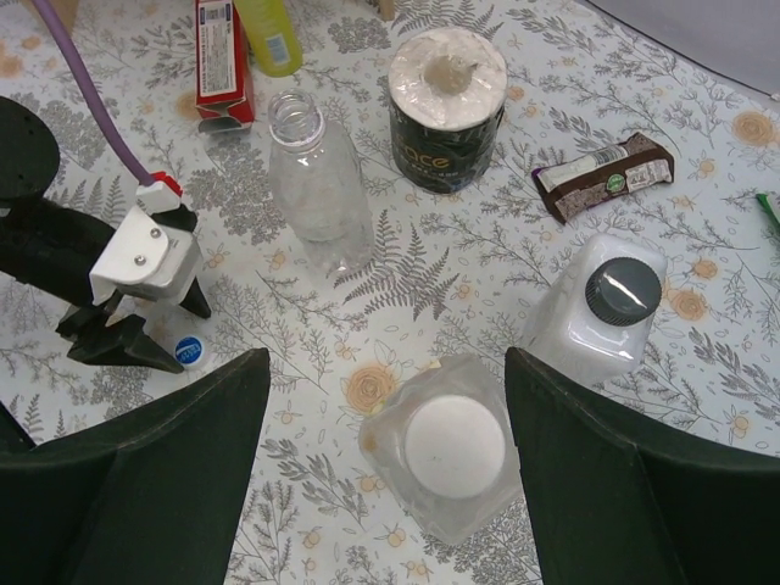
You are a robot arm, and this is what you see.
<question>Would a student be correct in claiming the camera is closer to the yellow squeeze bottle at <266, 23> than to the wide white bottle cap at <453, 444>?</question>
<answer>No.</answer>
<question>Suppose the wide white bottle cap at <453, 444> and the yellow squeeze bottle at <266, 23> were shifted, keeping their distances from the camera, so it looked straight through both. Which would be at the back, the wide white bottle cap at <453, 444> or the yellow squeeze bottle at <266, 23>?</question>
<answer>The yellow squeeze bottle.</answer>
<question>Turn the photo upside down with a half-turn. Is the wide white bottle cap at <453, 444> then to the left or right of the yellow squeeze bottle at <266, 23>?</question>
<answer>Left.</answer>
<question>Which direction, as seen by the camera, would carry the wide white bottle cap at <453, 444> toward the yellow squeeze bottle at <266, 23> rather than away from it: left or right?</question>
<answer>Left.</answer>
